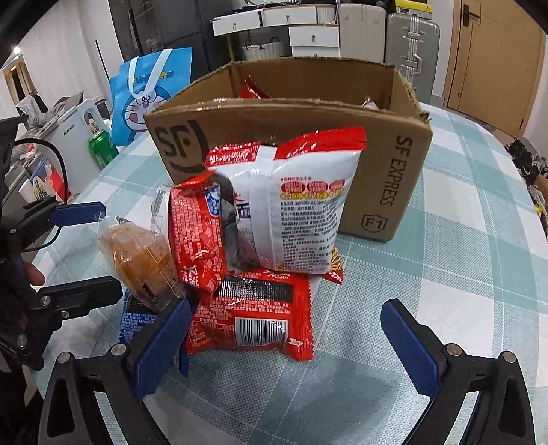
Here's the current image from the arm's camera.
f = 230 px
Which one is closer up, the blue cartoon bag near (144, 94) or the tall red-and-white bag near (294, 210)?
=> The tall red-and-white bag
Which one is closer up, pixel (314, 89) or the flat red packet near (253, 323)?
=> The flat red packet near (253, 323)
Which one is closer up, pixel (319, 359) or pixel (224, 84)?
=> Pixel (319, 359)
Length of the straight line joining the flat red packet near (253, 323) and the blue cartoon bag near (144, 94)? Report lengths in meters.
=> 0.711 metres
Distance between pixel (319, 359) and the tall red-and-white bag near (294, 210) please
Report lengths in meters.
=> 0.107 metres
